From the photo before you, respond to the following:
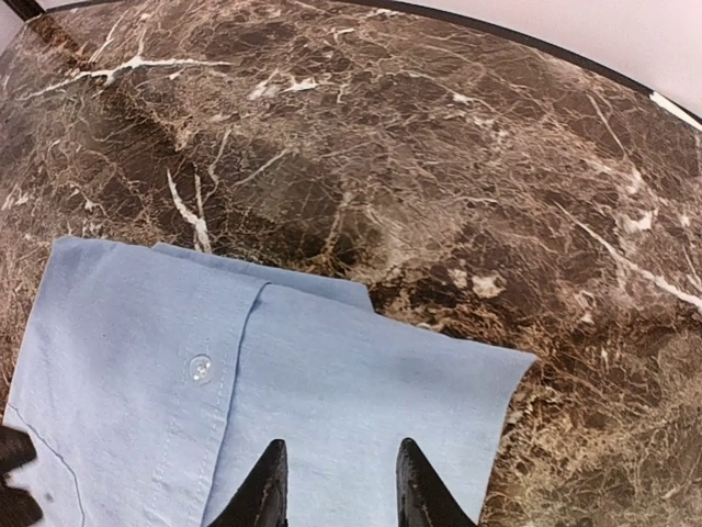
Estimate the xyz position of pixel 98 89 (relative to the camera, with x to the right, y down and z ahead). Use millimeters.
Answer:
(-206, -148, 249)

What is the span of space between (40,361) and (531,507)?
0.291 meters

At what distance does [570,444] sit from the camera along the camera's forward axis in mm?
146

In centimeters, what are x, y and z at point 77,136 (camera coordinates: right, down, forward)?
(-21.1, -10.2, 23.8)

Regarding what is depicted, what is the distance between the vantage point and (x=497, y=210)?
180 millimetres

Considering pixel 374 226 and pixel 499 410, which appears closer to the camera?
pixel 499 410

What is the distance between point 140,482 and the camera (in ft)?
0.507

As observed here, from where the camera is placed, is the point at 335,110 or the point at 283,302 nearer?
the point at 283,302

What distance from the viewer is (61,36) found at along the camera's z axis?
0.960ft

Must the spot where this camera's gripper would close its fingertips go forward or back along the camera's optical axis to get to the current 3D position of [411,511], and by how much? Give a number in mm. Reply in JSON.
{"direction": "back", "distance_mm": 24}

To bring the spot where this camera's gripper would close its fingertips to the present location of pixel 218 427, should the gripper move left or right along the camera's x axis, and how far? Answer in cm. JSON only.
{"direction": "left", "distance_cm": 5.9}

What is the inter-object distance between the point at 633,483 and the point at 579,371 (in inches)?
3.02

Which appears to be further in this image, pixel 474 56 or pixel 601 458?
pixel 474 56

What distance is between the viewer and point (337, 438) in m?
0.159

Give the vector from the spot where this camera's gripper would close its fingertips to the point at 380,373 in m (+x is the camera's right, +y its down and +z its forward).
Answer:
(0.017, -0.002, 0.072)

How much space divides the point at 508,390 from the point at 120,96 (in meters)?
0.326

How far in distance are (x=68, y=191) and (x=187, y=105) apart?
0.366 ft

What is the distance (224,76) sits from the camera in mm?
226

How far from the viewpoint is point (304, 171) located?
199 millimetres

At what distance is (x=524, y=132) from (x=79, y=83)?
36.0 cm

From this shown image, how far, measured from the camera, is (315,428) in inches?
6.33

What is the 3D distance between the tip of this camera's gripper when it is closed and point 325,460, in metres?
0.073

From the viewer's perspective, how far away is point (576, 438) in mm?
146

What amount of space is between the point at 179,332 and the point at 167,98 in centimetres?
16.6

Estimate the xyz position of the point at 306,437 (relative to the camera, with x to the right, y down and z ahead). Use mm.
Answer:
(-16, 79, 159)
